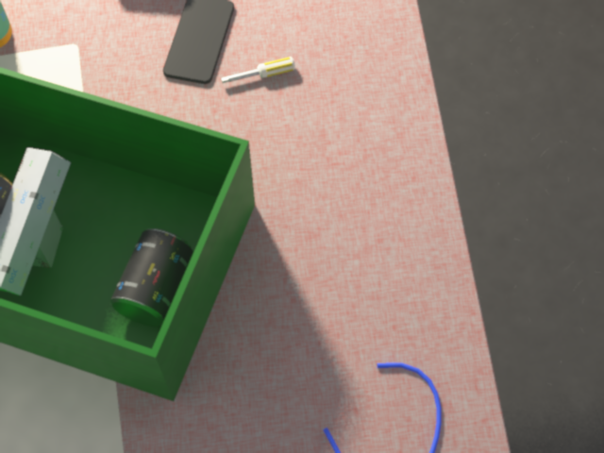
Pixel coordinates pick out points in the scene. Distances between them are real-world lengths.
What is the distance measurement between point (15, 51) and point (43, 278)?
389mm

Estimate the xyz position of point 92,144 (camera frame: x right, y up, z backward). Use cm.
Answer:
(-29.2, 11.4, -138.1)

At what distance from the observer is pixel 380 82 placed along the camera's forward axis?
1.482 metres

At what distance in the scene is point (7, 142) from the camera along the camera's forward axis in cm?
143.4

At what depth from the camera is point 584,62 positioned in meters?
2.589

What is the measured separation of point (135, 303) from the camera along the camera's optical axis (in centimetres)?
124.3

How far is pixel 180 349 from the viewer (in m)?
1.216

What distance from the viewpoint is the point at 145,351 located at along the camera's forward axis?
43.89 inches

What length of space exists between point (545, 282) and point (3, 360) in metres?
1.397

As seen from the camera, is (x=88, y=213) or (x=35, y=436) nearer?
(x=35, y=436)

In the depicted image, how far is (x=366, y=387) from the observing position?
50.05 inches

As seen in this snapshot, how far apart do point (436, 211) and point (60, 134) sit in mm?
535

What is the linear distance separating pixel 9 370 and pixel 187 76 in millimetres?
498

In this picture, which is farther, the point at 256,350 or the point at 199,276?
the point at 256,350

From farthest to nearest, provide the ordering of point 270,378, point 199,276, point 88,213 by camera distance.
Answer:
point 88,213 > point 270,378 > point 199,276

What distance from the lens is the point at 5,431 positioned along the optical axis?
124.7 centimetres

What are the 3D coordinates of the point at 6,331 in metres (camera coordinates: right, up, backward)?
(-0.369, -0.131, -1.239)
